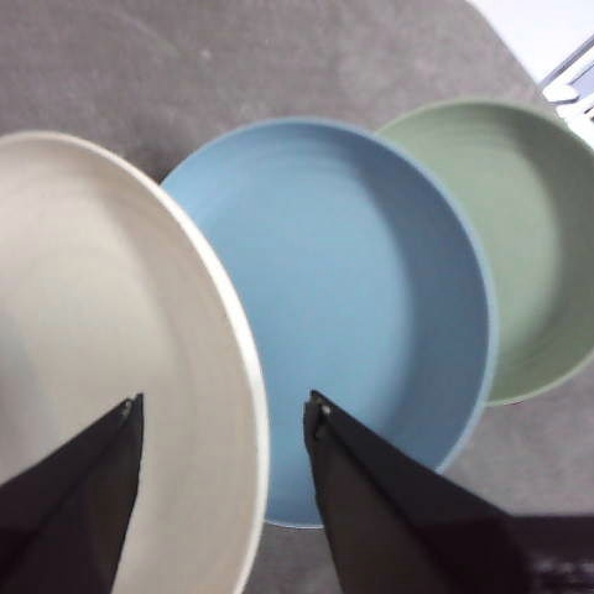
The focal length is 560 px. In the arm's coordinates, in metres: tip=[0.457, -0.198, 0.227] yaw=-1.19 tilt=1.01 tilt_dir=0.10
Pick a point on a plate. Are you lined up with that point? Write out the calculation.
Plate: pixel (68, 359)
Spot straight below the gripper: (65, 572)
Gap right in the picture ≈ -0.026 m
Gap up in the picture ≈ 0.063 m
Picture right, in the arm's axes = (cos(yaw), sin(yaw)) = (cos(-1.19), sin(-1.19)) = (0.372, -0.928)
Picture up, in the arm's axes = (-sin(yaw), cos(yaw)) = (0.928, 0.372)
Move = gap right * picture right + gap up * picture up = -0.026 * (0.372, -0.928) + 0.063 * (0.928, 0.372) = (0.049, 0.048) m
Target = tip + move = (0.457, -0.198) + (0.049, 0.048) = (0.506, -0.150) m
Distance to move = sqrt(0.049^2 + 0.048^2) = 0.069 m
Lined up (within 0.02 m)? 0.069 >= 0.02, so no
